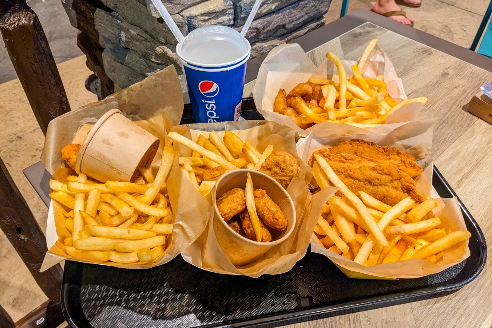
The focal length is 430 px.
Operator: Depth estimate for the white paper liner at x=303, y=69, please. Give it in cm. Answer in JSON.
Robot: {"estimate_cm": 65.3}
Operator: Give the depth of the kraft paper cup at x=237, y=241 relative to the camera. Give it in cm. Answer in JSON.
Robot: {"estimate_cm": 40.5}
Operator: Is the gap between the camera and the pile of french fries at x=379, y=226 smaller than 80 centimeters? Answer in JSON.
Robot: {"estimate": true}
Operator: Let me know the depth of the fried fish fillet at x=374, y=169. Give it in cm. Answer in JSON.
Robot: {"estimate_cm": 50.2}
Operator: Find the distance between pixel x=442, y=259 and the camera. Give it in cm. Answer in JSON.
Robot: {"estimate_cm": 45.4}
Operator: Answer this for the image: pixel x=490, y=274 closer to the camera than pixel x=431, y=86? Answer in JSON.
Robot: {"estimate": true}
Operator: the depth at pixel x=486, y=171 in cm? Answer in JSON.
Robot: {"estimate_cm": 58.5}
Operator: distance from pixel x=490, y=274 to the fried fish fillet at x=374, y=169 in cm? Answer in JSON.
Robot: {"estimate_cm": 16.7}
